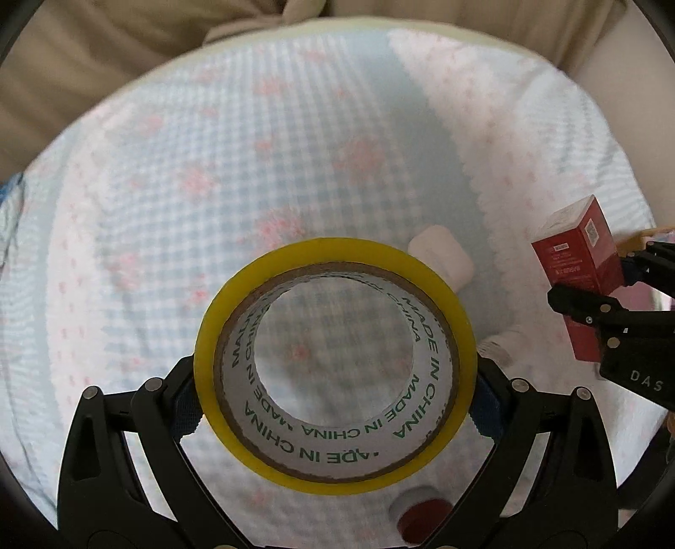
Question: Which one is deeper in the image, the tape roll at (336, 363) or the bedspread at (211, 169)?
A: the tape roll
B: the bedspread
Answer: B

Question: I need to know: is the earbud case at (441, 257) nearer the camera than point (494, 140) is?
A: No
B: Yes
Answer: B

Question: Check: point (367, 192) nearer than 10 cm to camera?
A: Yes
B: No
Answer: B

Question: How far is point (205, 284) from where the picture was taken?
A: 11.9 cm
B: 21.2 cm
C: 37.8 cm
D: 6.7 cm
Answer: B

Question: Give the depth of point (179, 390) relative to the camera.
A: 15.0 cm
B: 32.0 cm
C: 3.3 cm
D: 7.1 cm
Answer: D

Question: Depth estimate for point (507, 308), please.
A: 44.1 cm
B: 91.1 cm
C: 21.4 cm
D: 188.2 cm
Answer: C

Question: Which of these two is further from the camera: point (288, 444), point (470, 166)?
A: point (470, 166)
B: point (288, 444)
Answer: A

